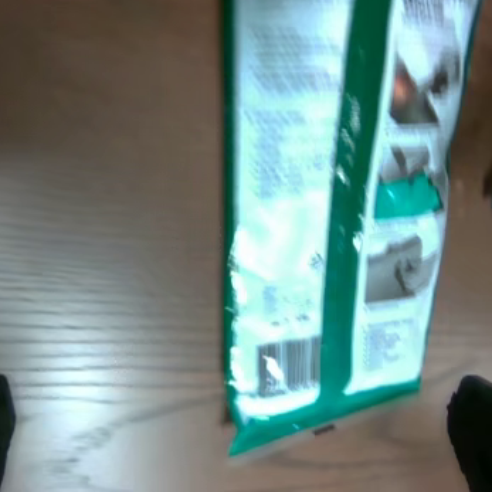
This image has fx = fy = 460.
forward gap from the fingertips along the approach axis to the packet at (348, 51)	148 mm
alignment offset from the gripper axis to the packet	54 mm to the right and 57 mm up
